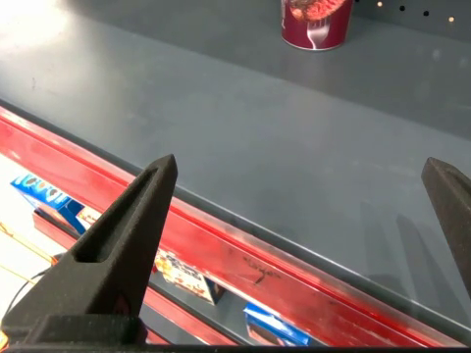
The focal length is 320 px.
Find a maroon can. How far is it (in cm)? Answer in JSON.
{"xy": [314, 19], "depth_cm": 26.5}
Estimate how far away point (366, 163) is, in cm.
19.8
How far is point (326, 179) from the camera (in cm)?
19.1
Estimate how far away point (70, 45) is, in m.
0.29
